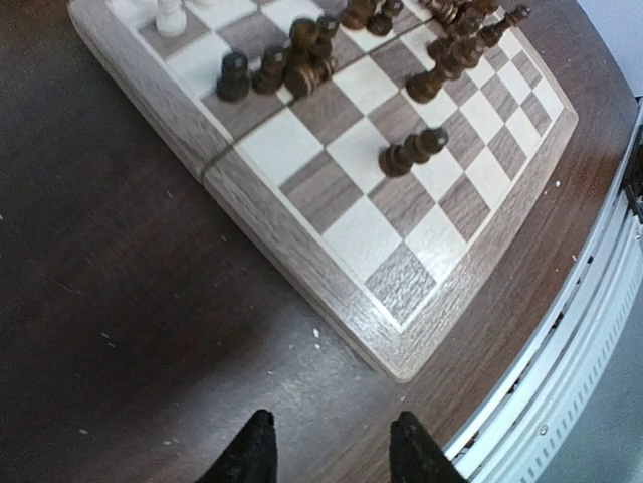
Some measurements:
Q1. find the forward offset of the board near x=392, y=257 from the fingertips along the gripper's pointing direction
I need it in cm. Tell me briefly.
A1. Around 8.6 centimeters forward.

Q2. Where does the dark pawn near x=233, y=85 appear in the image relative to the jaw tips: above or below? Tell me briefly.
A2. The dark pawn near x=233, y=85 appears above the jaw tips in the image.

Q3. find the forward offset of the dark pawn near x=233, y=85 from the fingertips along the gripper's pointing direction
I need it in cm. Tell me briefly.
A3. Around 8.8 centimeters forward.

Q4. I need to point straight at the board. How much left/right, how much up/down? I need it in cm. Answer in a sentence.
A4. Shift it 2.8 centimeters to the right and 1.6 centimeters up.

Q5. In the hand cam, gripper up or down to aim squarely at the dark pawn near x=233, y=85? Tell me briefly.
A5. Up from the camera's view.

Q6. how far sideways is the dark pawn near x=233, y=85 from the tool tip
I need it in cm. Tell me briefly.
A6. 4.5 centimeters to the left.

